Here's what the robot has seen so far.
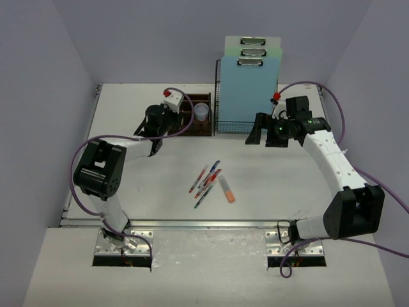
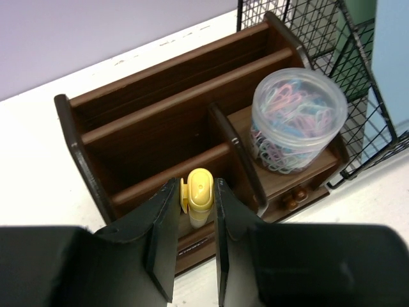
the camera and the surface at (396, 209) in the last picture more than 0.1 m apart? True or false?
true
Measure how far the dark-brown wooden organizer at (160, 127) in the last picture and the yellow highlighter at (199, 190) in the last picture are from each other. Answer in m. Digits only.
0.078
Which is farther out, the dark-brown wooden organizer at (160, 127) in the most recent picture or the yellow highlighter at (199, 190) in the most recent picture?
dark-brown wooden organizer
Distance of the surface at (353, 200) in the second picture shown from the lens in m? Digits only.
0.268
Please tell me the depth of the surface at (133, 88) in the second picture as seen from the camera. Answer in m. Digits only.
0.190
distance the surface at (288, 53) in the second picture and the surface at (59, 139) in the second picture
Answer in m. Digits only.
0.294
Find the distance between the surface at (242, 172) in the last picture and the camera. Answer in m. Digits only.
0.186
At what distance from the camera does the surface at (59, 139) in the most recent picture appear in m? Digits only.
0.324
